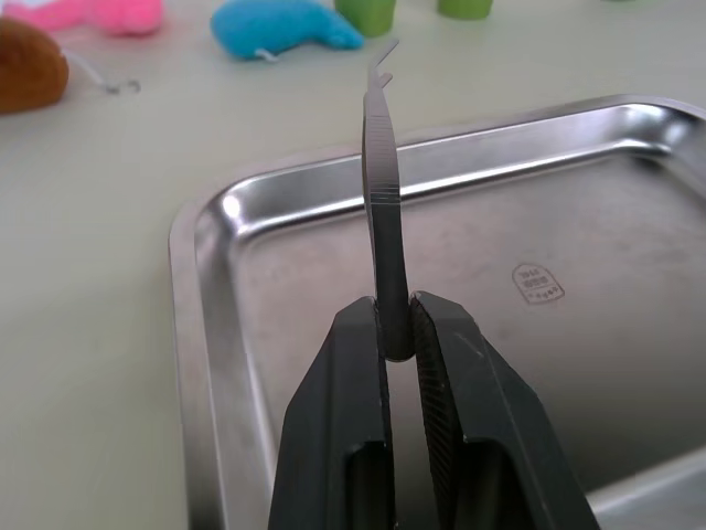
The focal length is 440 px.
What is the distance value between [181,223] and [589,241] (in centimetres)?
21.9

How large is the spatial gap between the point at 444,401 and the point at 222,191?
0.647 feet

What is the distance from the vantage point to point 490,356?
71mm

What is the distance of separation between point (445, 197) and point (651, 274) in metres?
0.117

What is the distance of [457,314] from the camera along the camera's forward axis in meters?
0.083

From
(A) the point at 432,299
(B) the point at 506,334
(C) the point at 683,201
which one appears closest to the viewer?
(A) the point at 432,299

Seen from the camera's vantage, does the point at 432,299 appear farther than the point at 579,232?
No

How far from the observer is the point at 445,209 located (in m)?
0.259

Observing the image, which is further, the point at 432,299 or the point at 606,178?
the point at 606,178

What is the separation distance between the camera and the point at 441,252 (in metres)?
0.235

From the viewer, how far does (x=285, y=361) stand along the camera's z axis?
18.9 cm

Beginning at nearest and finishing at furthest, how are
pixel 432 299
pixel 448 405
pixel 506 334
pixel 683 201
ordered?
pixel 448 405
pixel 432 299
pixel 506 334
pixel 683 201

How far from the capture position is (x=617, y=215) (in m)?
0.256

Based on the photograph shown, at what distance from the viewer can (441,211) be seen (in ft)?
0.847

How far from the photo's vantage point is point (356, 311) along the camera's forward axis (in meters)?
0.086

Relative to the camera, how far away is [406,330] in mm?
95

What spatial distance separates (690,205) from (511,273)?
0.433 ft

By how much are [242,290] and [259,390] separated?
0.058 m

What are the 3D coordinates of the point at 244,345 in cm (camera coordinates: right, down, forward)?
(-5.0, 3.7, 19.5)

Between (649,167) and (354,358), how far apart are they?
0.301 meters

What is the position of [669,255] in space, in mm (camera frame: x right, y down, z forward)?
(169, -4, 231)

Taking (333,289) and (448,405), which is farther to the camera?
(333,289)

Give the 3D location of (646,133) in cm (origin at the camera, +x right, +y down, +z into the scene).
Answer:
(19.8, -8.8, 29.1)
